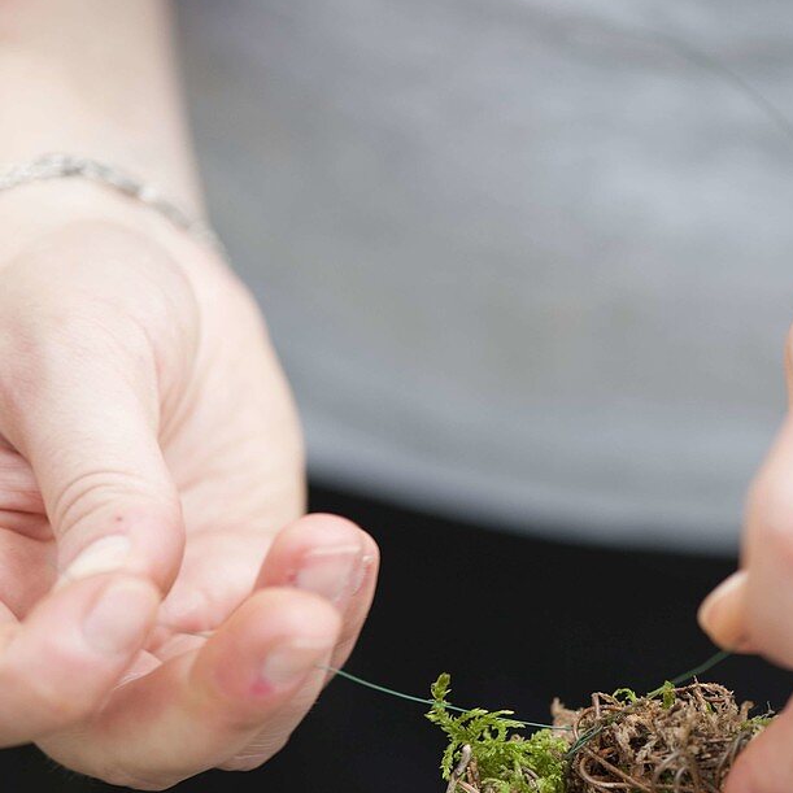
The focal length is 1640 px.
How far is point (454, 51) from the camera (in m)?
0.406
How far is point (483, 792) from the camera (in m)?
0.284
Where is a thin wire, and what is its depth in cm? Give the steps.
Location: (513, 717)
Edges: (316, 669), (731, 654)
Size in pixels = √((731 − 316)² + (669 − 654)²) = 415 px
True size ≈ 7.8 cm
Distance = focal length × true size / size in pixels = 1640 × 7.8 / 415 = 30.8 cm
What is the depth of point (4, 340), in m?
0.292
